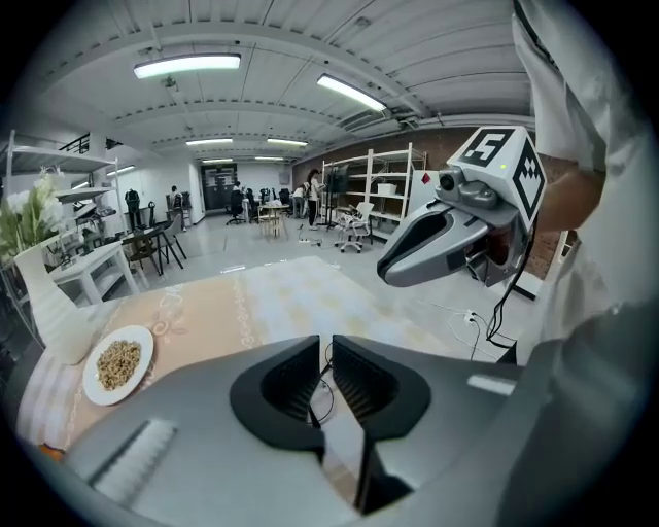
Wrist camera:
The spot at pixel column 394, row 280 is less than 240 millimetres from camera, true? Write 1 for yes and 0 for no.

1

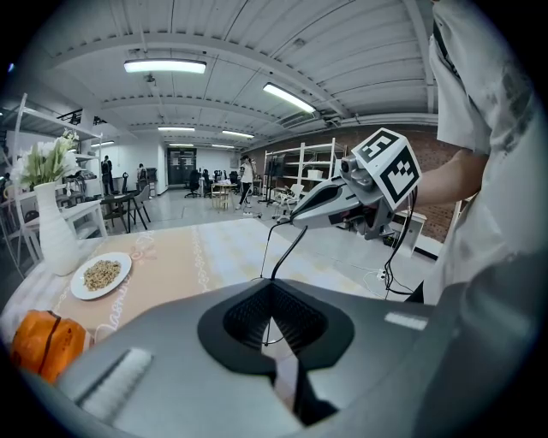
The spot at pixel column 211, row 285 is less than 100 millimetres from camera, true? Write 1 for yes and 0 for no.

0

